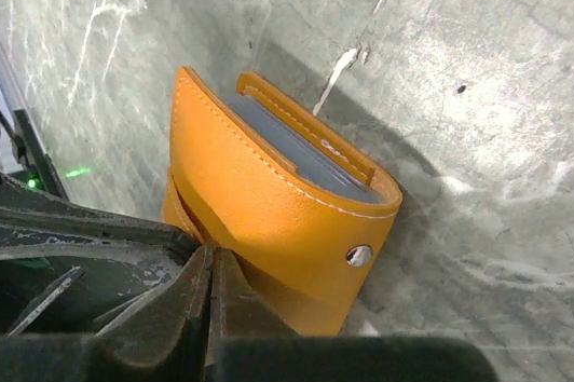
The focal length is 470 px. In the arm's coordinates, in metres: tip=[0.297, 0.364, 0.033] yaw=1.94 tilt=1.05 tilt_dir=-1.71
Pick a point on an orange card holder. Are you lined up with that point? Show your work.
Orange card holder: pixel (278, 194)
Where the gripper would land, going straight down: (282, 233)
Gap right in the picture ≈ 0.027 m
Gap up in the picture ≈ 0.031 m
Picture right, in the arm's axes = (cos(yaw), sin(yaw)) = (cos(1.94), sin(1.94)) = (-0.361, 0.933)
Picture up, in the arm's axes = (-sin(yaw), cos(yaw)) = (-0.933, -0.361)
Move = gap right × picture right + gap up × picture up = 0.027 × (-0.361, 0.933) + 0.031 × (-0.933, -0.361) = (-0.039, 0.014) m
New position = tip + move = (0.297, 0.364) + (-0.039, 0.014) = (0.258, 0.378) m
Distance to move = √((-0.039)² + 0.014²) = 0.041 m
Lined up (within 0.02 m)? 0.041 ≥ 0.02, so no
